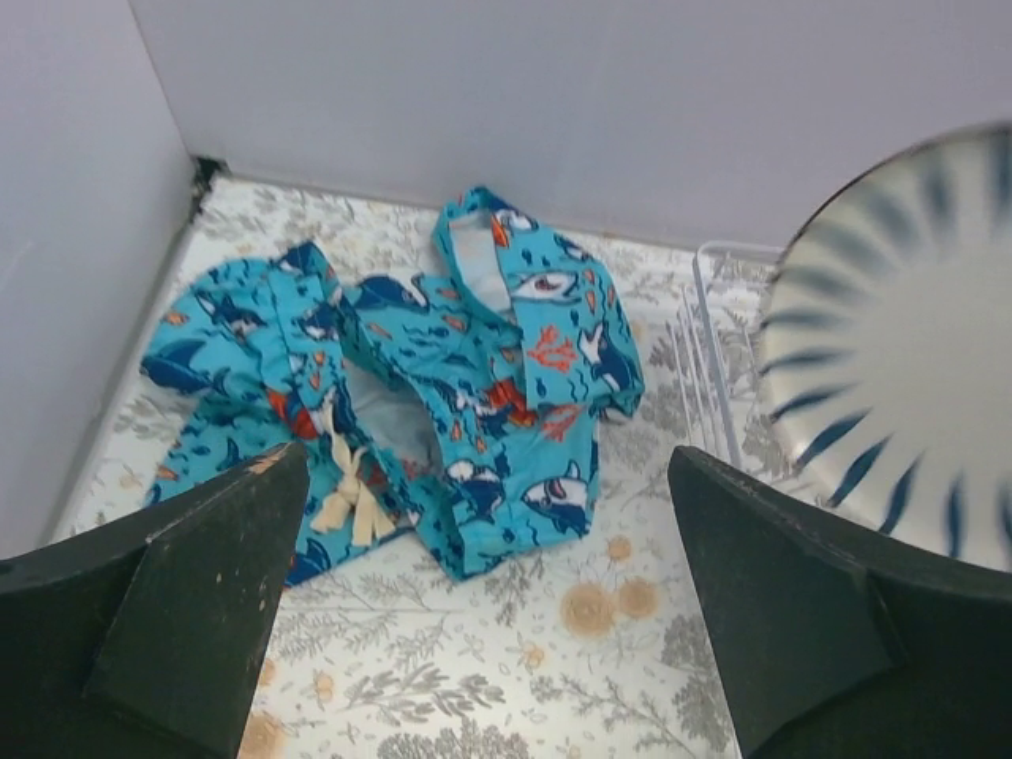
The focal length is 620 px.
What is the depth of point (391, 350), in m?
0.510
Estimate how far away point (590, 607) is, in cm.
46.1
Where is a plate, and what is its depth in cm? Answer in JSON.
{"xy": [887, 339], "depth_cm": 30.5}
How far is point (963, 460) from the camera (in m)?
0.283
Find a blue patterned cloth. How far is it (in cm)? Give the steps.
Location: (472, 378)
Edges: (158, 476), (629, 336)
Size in the image = sqrt((629 - 158)^2 + (476 - 336)^2) = 491 px
True size: about 39.4 cm
Depth = focal length * true size / size in the image = 620 * 39.4 / 491 = 49.8 cm
